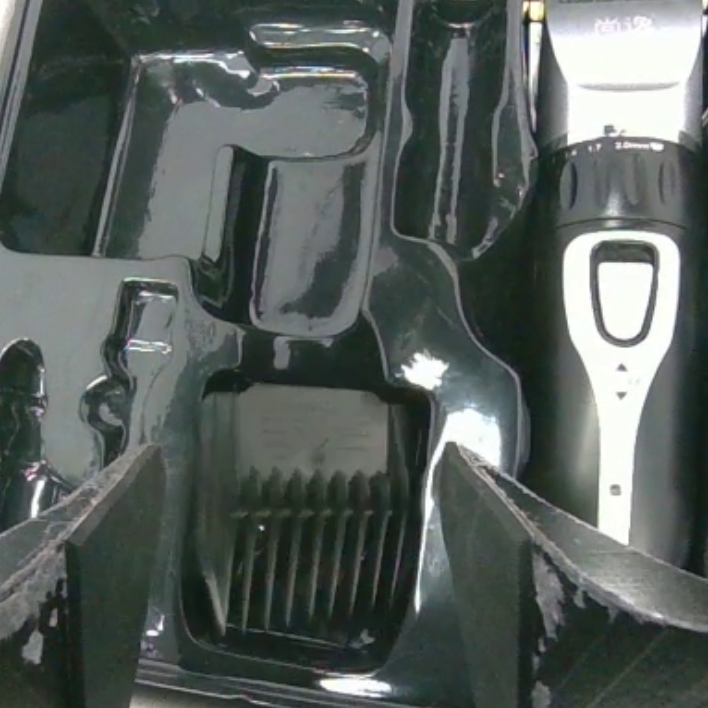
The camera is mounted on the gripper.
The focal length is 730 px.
The horizontal offset in the image from the tool tip to the black-and-silver electric clipper at (x=614, y=34) is 3 in right.
In the gripper's forward direction, the gap from the tips to the black-and-silver electric clipper at (x=614, y=34) measures 4 in.
